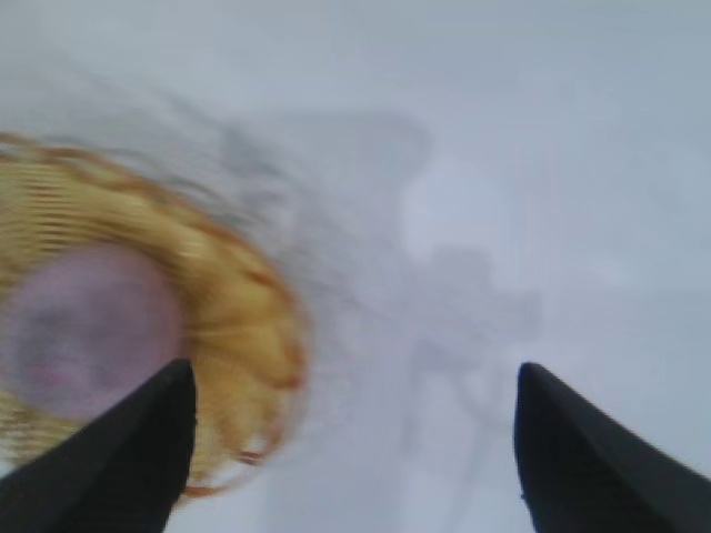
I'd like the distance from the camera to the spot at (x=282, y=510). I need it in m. 0.265m from the camera.
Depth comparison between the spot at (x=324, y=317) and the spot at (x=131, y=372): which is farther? The more distant is the spot at (x=324, y=317).
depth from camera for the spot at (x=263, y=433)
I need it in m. Close to 0.260m.
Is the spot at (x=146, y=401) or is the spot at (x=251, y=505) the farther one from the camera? The spot at (x=251, y=505) is further away.
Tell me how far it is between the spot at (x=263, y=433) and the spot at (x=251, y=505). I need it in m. That's roughly 0.035m.
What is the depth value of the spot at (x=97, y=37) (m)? Its depth is about 0.244m.
